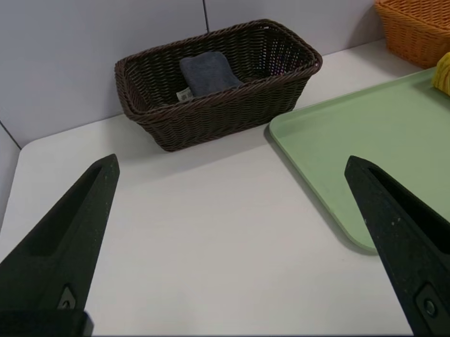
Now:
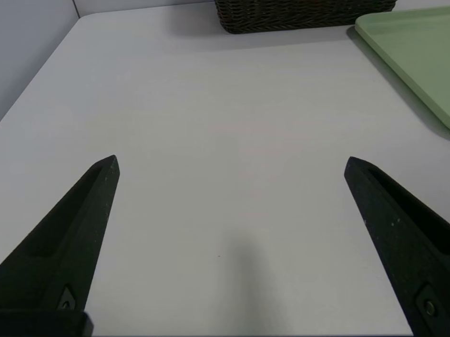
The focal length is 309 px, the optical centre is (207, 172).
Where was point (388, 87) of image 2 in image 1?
[304, 199]
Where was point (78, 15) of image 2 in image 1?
[18, 146]
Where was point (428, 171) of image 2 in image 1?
[343, 290]
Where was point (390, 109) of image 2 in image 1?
[308, 226]
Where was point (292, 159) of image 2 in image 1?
[244, 300]
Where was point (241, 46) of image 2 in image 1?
[179, 167]
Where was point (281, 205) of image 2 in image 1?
out of view
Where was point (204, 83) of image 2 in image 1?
[157, 221]
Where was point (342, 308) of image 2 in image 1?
out of view
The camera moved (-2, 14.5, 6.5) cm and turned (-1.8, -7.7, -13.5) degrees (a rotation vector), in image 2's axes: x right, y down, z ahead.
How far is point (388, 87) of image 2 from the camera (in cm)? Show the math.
Same point in image 1: (304, 199)
Lens distortion: small
Without the rotation = (304, 199) rotated by (1.8, 7.7, 13.5) degrees = (343, 218)
Shift in y = 218 - 87 = 131 px
Pixels from centre = 218 - 172 = 46 px
Depth = (focal length * move down - pixels from centre * move ahead) / shift = (309 * 14.5 - 46 * 6.5) / 131 = (4480.5 - 299) / 131 = 4181.5 / 131 = 31.9 cm
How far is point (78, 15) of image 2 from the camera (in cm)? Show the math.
Same point in image 1: (18, 146)
Lens distortion: small
Without the rotation = (18, 146) rotated by (1.8, 7.7, 13.5) degrees = (81, 102)
Shift in y = 102 - 15 = 87 px
Pixels from centre = 102 - 172 = -70 px
Depth = (focal length * move down - pixels from centre * move ahead) / shift = (309 * 14.5 - (-70) * 6.5) / 87 = (4480.5 - (-455)) / 87 = 4935.5 / 87 = 56.7 cm
